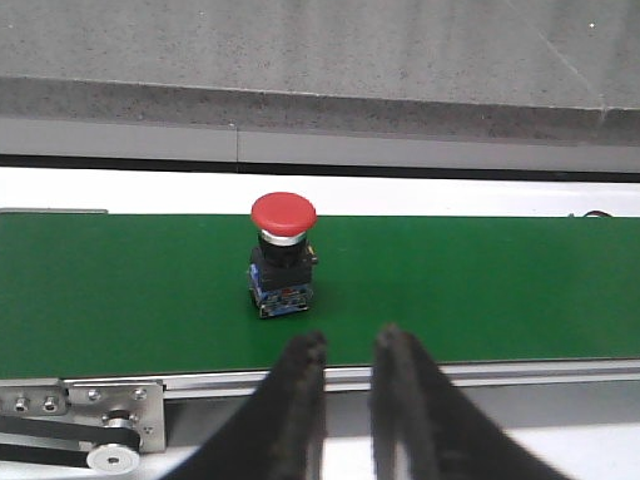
Prompt: Quick one: depth of pixel (87, 14)?
Response: approximately 67 centimetres

Prompt: Quick one: depth of pixel (420, 271)?
Response: approximately 44 centimetres

Prompt: Quick one: depth of pixel (515, 277)?
Response: approximately 44 centimetres

Prompt: Quick one: depth of pixel (309, 270)?
Response: approximately 38 centimetres

Prompt: Quick one: depth of pixel (615, 124)?
Response: approximately 63 centimetres

Prompt: Quick one: depth of pixel (340, 16)?
Response: approximately 75 centimetres

Prompt: What is the direct line distance between pixel (615, 124) and pixel (309, 270)?
Response: approximately 43 centimetres

